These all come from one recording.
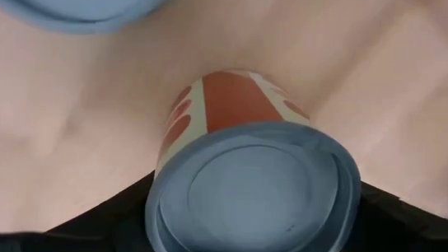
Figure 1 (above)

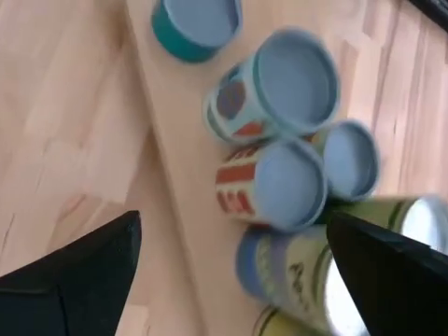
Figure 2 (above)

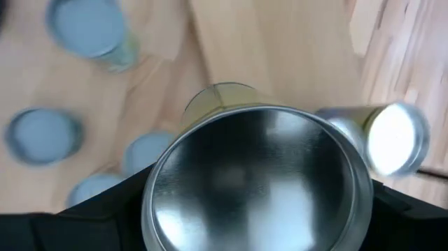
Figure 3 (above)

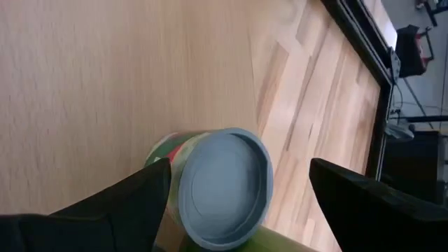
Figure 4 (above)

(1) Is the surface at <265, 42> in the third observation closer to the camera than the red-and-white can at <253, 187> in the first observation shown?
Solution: No.
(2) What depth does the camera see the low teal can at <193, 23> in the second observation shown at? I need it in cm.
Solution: About 22.3 cm.
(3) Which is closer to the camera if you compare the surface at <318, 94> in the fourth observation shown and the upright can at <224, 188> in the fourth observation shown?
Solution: The upright can at <224, 188> in the fourth observation shown.
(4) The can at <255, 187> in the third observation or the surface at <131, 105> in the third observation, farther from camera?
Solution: The surface at <131, 105> in the third observation.
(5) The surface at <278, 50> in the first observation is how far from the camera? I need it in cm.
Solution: About 11.3 cm.
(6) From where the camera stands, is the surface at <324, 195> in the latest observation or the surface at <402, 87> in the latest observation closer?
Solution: The surface at <324, 195> in the latest observation.
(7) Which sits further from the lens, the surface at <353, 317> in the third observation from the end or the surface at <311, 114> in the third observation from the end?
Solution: The surface at <311, 114> in the third observation from the end.
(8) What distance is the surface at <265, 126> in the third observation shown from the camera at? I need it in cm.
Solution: About 7.3 cm.
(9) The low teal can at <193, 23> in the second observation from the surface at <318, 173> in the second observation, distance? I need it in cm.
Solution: About 14.3 cm.
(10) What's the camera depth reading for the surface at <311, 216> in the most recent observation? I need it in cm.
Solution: About 34.0 cm.
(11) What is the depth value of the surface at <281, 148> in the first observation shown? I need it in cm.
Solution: About 7.9 cm.
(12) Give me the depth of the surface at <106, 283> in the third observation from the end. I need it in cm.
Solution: About 7.6 cm.
